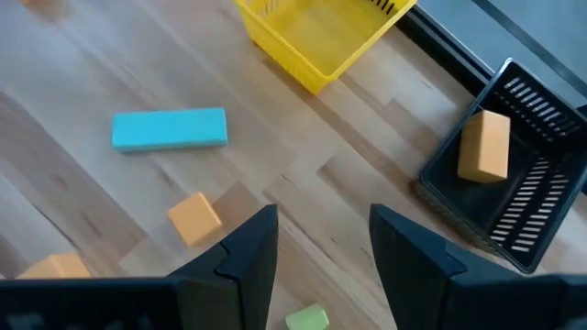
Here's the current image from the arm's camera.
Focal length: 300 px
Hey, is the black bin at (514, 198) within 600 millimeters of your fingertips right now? Yes.
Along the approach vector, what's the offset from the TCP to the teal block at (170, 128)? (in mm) 143
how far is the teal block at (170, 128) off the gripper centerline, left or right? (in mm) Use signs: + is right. -117
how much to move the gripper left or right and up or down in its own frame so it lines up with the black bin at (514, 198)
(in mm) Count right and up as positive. 197, -74
